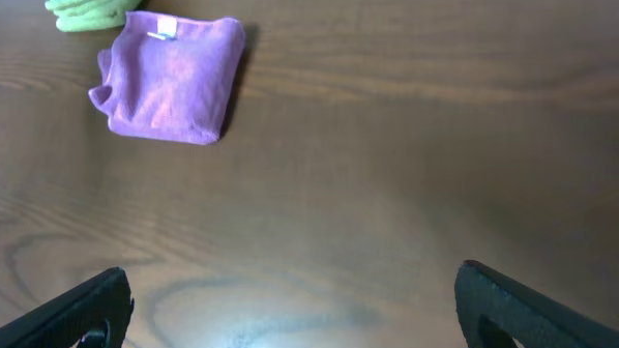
quick check: the cloth at (161, 94) left or right of the tool tip left
What's the distance to the cloth at (161, 94) from the camera position? 334 mm
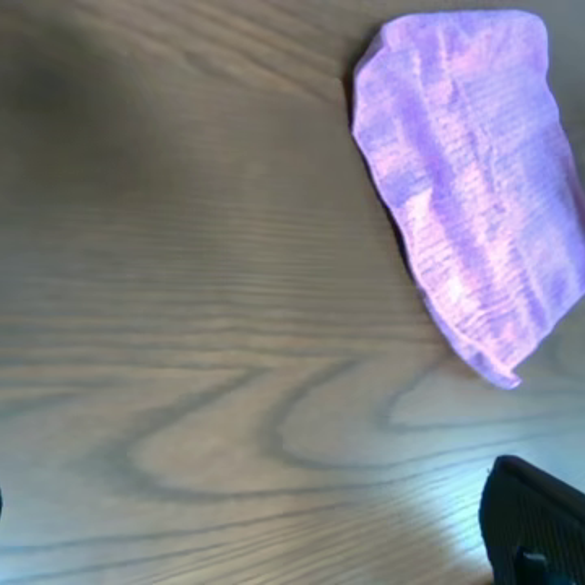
quick check: the cloth at (460, 137) left or right of the tool tip right
What's the distance to the cloth at (460, 137) from the camera position? 446 mm
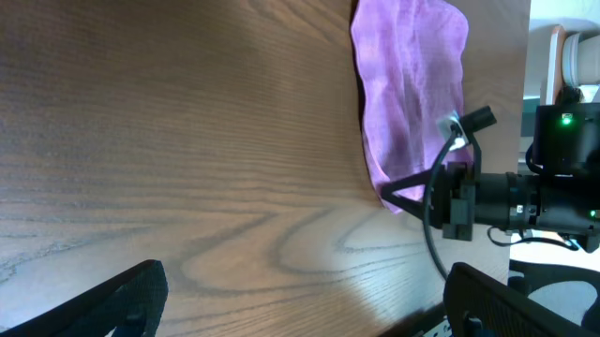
quick check: the cloth at (409, 32) left or right of the tool tip right
What's the distance to the cloth at (409, 32) from the camera position? 413 mm
